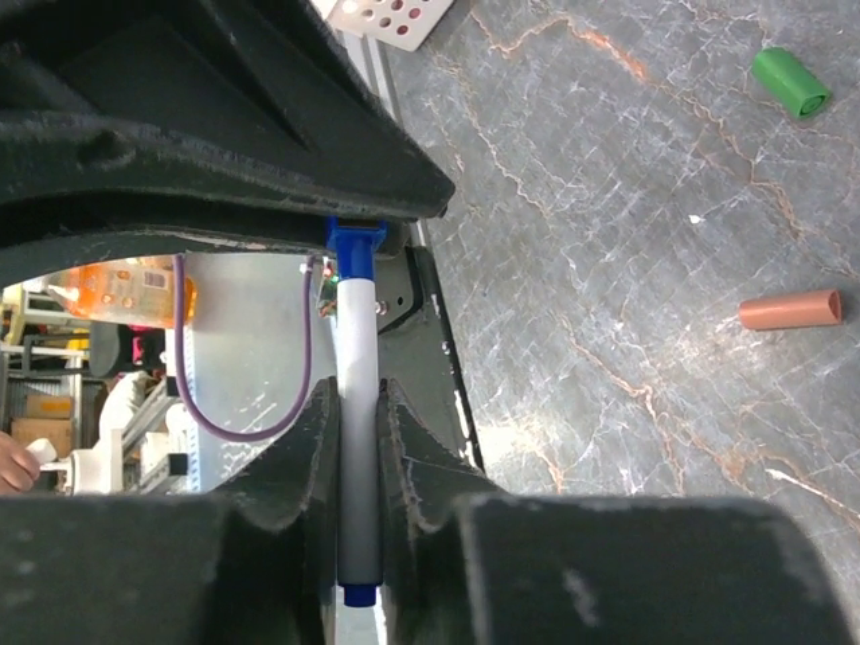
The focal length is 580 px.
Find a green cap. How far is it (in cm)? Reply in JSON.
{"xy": [780, 73], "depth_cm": 22.5}
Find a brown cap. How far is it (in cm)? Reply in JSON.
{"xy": [796, 309], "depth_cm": 21.3}
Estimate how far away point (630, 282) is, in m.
0.279
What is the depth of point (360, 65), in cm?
50.5
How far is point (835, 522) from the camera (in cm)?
20.5
